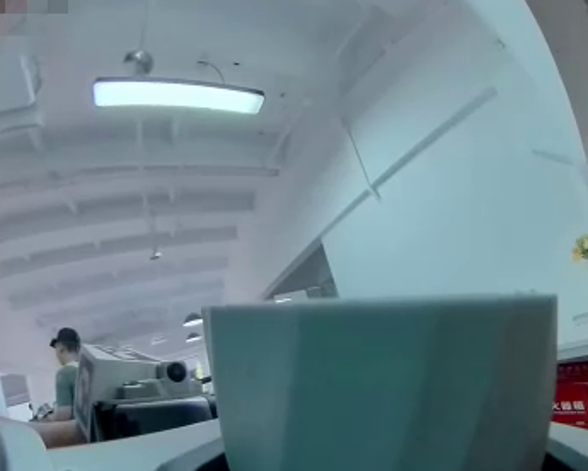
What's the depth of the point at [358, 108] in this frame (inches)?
Approx. 89.2 in.
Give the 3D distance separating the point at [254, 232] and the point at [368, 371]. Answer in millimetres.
Approx. 5006 mm.
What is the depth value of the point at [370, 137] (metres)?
Approx. 2.135 m.
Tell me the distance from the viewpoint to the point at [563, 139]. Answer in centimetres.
Approx. 76.1 cm.
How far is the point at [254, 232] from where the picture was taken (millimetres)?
Approx. 5000 mm.
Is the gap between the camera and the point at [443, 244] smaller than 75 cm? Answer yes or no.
No.
